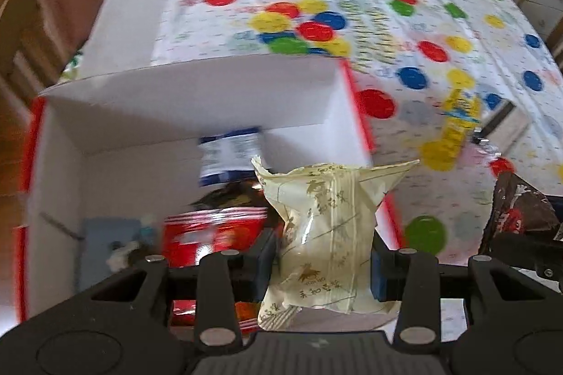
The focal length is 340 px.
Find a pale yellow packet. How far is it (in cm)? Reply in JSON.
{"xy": [328, 205], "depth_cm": 12.1}
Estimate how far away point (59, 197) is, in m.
0.240
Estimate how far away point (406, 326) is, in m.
0.062
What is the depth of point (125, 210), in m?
0.296
